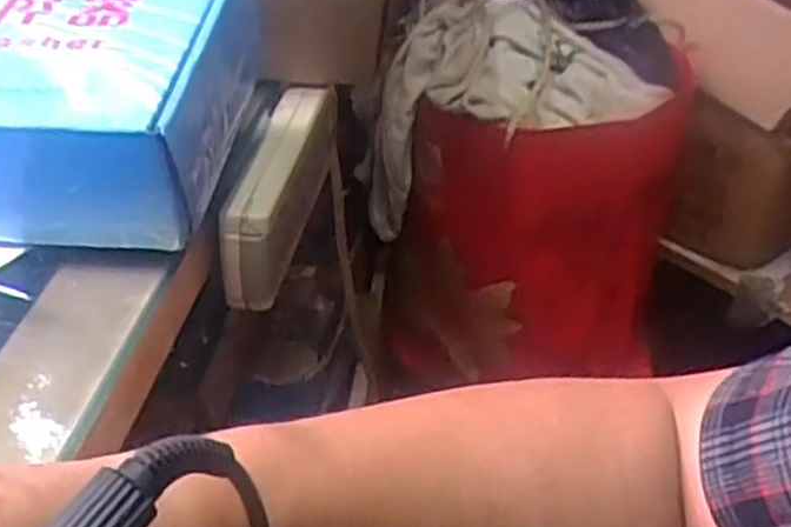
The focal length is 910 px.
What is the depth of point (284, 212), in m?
0.514
